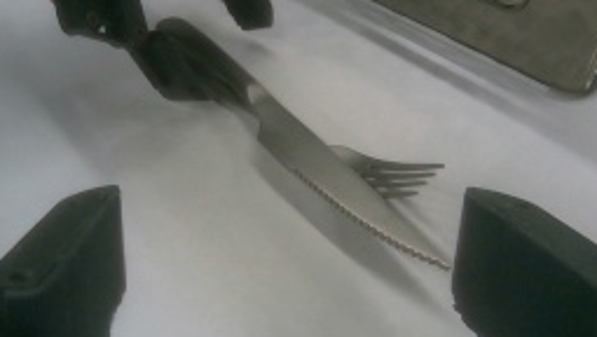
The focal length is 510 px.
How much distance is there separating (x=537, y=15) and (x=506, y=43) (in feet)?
0.071

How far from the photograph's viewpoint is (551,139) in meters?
0.223

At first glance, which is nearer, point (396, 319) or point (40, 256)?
point (40, 256)

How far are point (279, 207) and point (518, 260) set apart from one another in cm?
13.7

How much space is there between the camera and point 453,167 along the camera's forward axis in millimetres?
219

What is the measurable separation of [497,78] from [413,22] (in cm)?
5.9

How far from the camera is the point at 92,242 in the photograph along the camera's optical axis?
0.079m

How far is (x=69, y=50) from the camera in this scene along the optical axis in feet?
1.022

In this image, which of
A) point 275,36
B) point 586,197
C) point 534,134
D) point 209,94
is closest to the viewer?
point 586,197

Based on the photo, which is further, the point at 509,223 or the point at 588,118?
the point at 588,118

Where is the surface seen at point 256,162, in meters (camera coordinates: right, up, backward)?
(-0.020, 0.003, -0.233)

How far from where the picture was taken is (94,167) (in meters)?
0.243

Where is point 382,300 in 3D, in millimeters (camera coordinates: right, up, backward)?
(30, -47, -184)

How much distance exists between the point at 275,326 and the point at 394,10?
0.189 metres

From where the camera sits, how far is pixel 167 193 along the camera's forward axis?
0.228 metres

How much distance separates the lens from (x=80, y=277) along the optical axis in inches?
2.88

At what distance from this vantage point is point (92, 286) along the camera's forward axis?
0.079m

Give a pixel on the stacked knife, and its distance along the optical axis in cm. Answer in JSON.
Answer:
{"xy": [338, 193], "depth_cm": 19.6}
